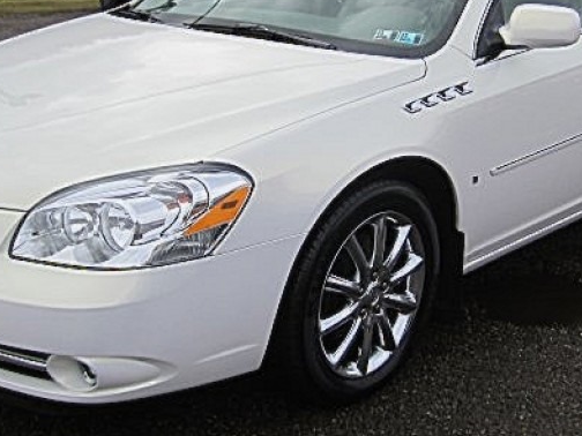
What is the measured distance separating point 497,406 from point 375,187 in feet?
2.78

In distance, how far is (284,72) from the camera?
3.06 meters

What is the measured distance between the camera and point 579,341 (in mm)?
3503

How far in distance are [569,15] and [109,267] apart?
1904 millimetres

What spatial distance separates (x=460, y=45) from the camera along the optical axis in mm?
3265

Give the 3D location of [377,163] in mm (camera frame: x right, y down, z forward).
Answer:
(271, -174, 2840)

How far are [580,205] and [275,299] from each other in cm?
186

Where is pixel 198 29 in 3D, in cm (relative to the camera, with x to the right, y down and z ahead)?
(-38, -78, 368)

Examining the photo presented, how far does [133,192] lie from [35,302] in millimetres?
380

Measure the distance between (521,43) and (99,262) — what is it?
1761 mm

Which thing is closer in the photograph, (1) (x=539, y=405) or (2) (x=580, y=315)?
(1) (x=539, y=405)

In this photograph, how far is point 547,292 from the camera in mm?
3946

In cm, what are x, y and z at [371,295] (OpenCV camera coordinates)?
(26, 25, 300)

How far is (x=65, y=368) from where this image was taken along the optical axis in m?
2.45

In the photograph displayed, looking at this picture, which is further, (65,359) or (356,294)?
(356,294)

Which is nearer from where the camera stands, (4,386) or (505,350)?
(4,386)

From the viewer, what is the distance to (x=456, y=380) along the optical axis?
320cm

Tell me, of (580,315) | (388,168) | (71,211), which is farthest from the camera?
(580,315)

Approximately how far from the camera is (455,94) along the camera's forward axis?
316cm

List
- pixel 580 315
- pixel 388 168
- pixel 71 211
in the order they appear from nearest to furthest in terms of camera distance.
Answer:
pixel 71 211, pixel 388 168, pixel 580 315

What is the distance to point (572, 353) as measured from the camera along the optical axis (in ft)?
11.2

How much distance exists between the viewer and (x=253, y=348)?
8.72 feet

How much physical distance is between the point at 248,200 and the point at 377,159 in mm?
517
